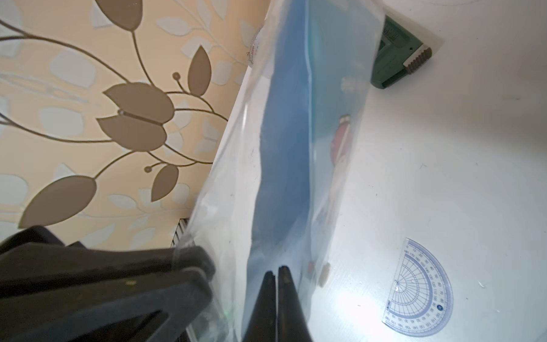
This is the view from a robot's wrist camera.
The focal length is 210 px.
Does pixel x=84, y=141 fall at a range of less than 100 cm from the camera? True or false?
true

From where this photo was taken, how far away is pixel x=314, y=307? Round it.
28 cm

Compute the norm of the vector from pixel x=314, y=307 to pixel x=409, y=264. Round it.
14 cm

